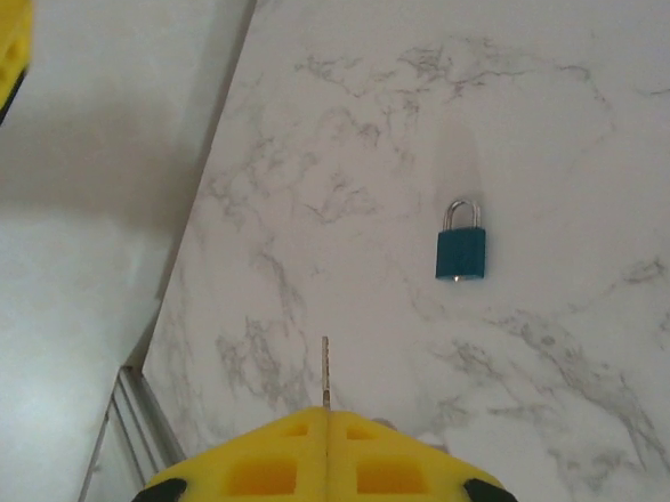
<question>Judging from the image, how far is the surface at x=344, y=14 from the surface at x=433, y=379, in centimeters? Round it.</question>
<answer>Close to 30 cm.</answer>
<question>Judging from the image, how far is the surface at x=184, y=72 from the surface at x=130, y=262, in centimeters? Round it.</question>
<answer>Close to 25 cm.</answer>
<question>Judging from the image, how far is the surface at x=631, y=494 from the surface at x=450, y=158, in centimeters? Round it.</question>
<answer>Close to 17 cm.</answer>
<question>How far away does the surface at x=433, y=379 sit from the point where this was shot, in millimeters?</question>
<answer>The camera is 227 mm from the surface at x=433, y=379.</answer>
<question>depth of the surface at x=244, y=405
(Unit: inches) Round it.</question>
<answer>It's 14 in away.</answer>
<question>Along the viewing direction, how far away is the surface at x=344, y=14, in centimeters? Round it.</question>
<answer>It's 37 cm away.</answer>
